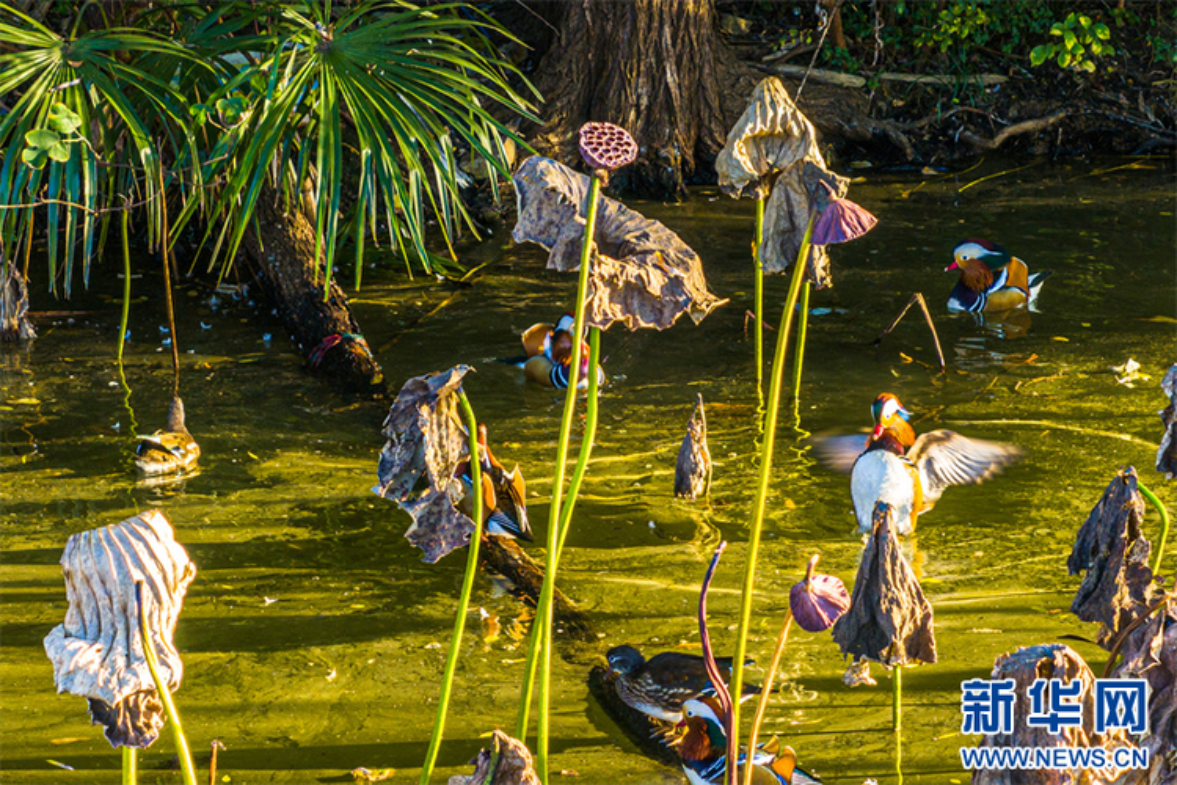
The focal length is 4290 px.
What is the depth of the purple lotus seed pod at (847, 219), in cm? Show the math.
Endpoints: (815, 222), (877, 221)
Real size ≈ 7.7 cm
Size in pixels = √((877 - 815)² + (222 - 221)²) = 62 px
Distance from the camera = focal length × real size / size in pixels = 4290 × 7.7 / 62 = 532.8 cm
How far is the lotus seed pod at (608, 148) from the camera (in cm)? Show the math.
Endpoints: (578, 145), (637, 145)
Real size ≈ 7.3 cm
Size in pixels = 637 - 578 = 59 px
Distance from the camera = focal length × real size / size in pixels = 4290 × 7.3 / 59 = 530.8 cm
